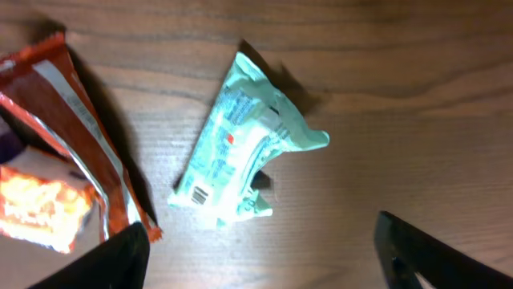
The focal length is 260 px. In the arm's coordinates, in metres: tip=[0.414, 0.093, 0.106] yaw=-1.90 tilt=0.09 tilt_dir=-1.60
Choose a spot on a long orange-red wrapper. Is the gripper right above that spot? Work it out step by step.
Long orange-red wrapper: at (43, 95)
Where the gripper would land: (243, 150)
Error right in the image ≈ -0.115 m
Error up in the image ≈ 0.037 m
Image right, in the arm's axes = (cos(yaw), sin(yaw)) = (cos(-1.90), sin(-1.90)) = (-0.323, -0.946)
Image up, in the arm's axes = (-sin(yaw), cos(yaw)) = (0.946, -0.323)
Move = error right × image right + error up × image up = -0.115 × (-0.323, -0.946) + 0.037 × (0.946, -0.323) = (0.072, 0.097) m
New position = tip + move = (0.414, 0.093) + (0.072, 0.097) = (0.486, 0.190) m
Length of the move = √(0.072² + 0.097²) = 0.121 m
Lined up (within 0.02 m)? 0.121 ≥ 0.02, so no
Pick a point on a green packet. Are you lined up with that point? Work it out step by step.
Green packet: at (255, 128)
Where the gripper would land: (243, 150)
Error right in the image ≈ 0.007 m
Error up in the image ≈ 0.015 m
Image right, in the arm's axes = (cos(yaw), sin(yaw)) = (cos(-1.90), sin(-1.90)) = (-0.323, -0.946)
Image up, in the arm's axes = (-sin(yaw), cos(yaw)) = (0.946, -0.323)
Move = error right × image right + error up × image up = 0.007 × (-0.323, -0.946) + 0.015 × (0.946, -0.323) = (0.012, -0.011) m
New position = tip + move = (0.414, 0.093) + (0.012, -0.011) = (0.426, 0.082) m
Length of the move = √(0.012² + (-0.011)²) = 0.016 m
Lined up (within 0.02 m)? 0.016 < 0.02, so yes
